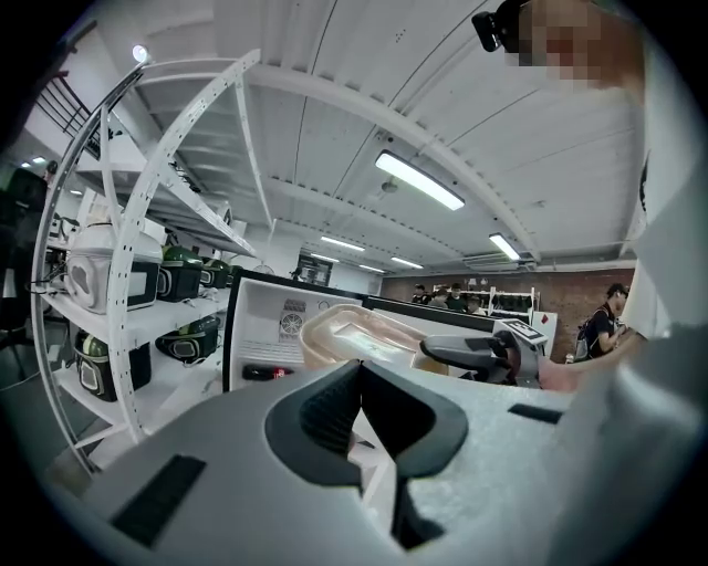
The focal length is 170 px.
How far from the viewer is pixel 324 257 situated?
4.482 meters

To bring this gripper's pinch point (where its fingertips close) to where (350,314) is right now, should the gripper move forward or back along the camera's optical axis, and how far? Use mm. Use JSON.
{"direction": "forward", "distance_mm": 116}

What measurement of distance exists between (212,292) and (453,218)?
10.982 feet

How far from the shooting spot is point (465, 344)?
162 millimetres

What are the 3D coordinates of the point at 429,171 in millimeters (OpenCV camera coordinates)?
(909, -1339, 1769)

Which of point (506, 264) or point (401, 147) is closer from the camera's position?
point (401, 147)

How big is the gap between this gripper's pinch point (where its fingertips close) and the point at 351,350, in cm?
6.3

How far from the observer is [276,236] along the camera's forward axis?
4.405m

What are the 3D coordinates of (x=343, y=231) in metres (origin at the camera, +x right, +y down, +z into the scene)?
(-0.329, -1.225, 4.157)

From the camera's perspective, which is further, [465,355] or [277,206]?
[277,206]

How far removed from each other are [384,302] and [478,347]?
1.104 feet

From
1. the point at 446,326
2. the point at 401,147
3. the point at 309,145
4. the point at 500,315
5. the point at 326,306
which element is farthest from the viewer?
the point at 500,315

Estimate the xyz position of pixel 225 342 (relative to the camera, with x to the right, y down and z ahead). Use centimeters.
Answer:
(-36.2, 17.4, 37.6)

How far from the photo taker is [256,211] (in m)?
1.475

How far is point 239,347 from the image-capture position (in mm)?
447

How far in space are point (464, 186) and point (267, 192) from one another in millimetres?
3397

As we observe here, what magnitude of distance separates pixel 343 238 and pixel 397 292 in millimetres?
2163

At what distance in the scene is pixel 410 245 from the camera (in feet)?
13.089

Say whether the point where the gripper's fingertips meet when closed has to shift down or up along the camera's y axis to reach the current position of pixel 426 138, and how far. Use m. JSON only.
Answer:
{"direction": "up", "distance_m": 1.365}

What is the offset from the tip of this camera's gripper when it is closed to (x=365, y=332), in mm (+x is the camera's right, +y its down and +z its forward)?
(4, 15, 102)

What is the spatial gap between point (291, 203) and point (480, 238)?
160.07 inches

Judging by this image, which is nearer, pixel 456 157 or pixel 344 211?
pixel 456 157

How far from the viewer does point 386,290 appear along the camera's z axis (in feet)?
16.351

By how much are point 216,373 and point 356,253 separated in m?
4.198

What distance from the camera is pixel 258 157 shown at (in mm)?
1906

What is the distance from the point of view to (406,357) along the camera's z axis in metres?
0.181

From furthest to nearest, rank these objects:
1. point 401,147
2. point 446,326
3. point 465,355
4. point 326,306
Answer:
point 401,147
point 326,306
point 446,326
point 465,355
